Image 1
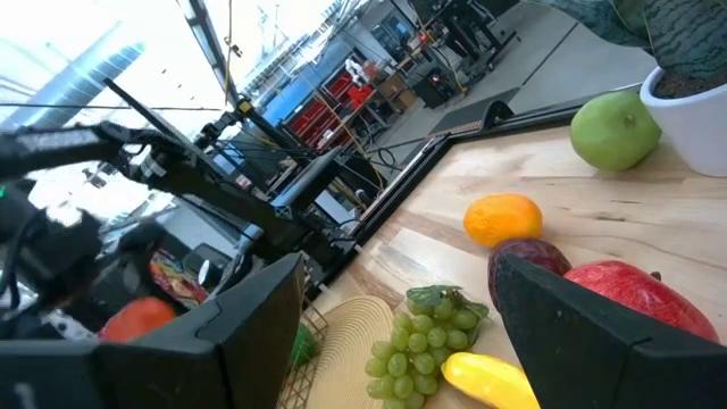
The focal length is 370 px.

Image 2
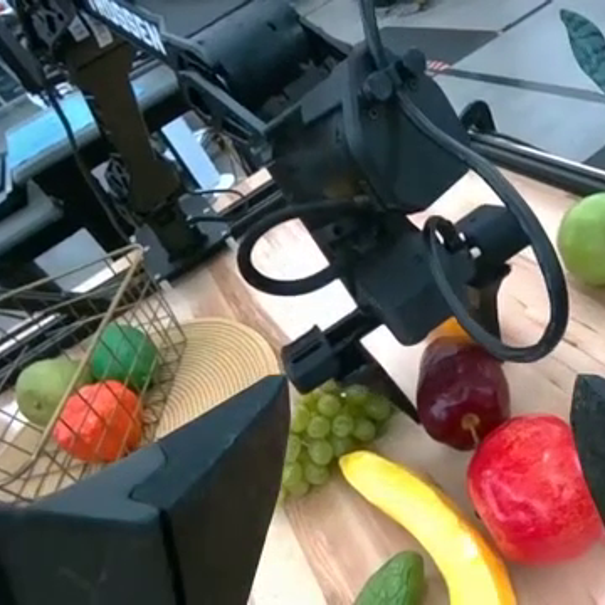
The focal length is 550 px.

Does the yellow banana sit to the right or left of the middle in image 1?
right

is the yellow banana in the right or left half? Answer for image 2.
right

